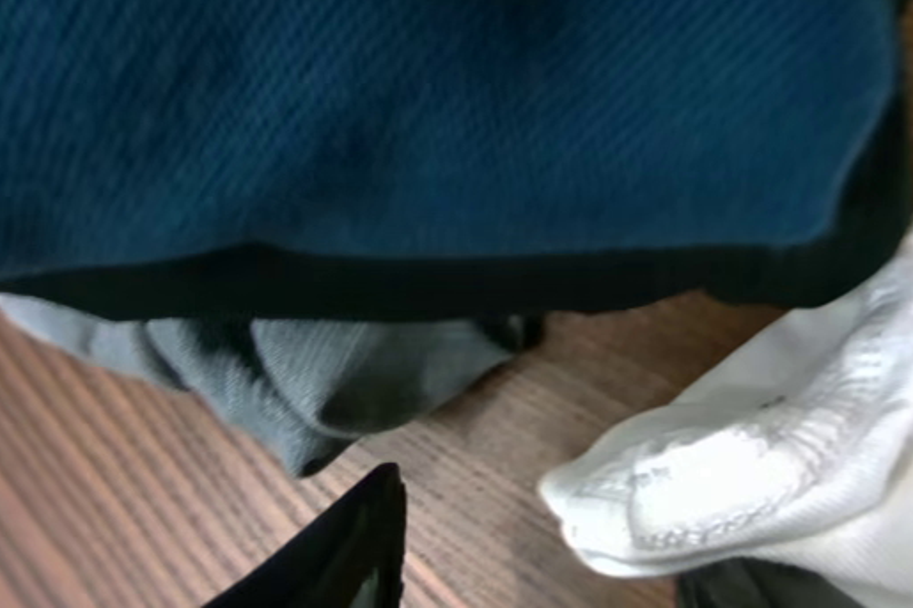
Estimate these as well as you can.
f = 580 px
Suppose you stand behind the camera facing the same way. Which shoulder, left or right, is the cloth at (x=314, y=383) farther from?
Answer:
Right.
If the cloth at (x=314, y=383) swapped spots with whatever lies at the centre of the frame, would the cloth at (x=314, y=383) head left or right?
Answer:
Right.
